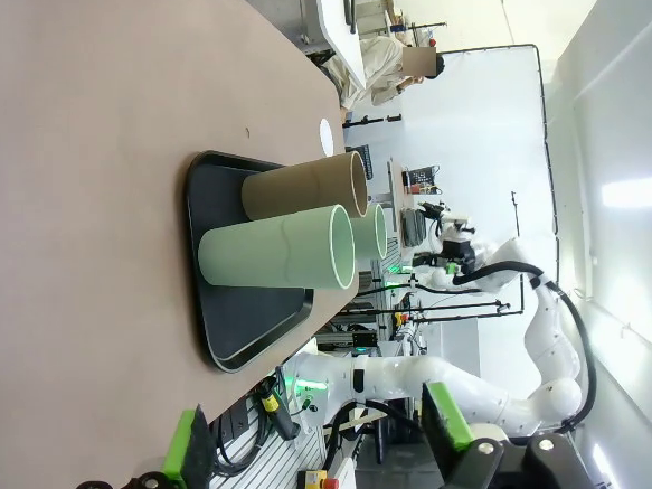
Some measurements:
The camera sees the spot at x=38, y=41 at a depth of 0.232 metres.
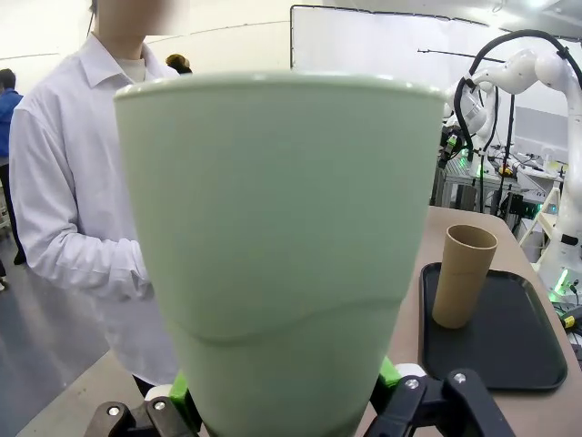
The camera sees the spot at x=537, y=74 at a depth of 0.645 metres.
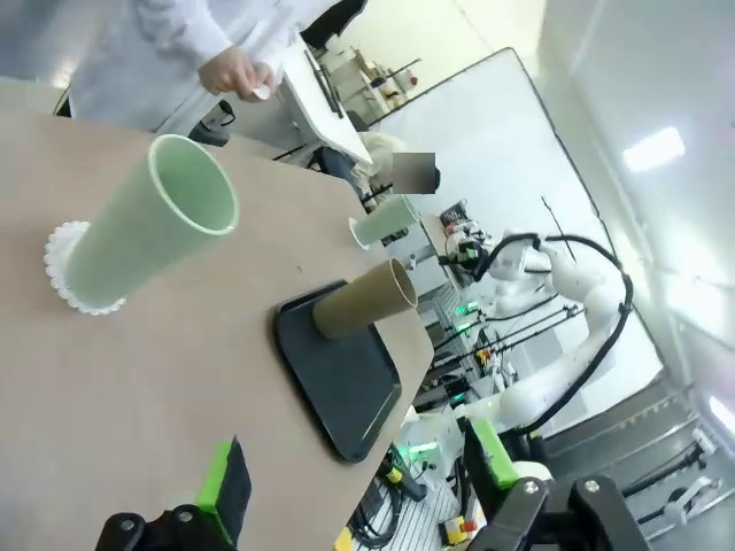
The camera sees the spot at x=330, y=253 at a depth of 0.871 metres.
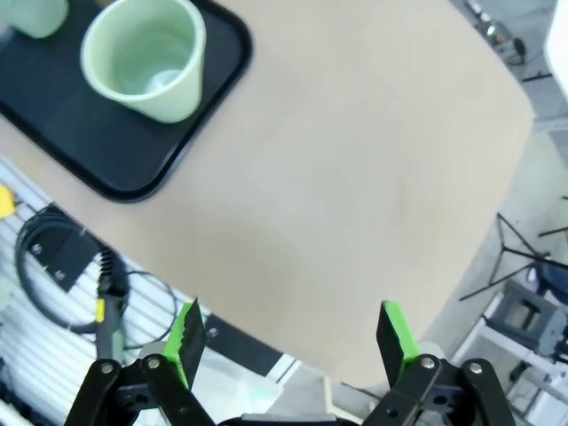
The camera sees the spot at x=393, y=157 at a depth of 0.403 metres.
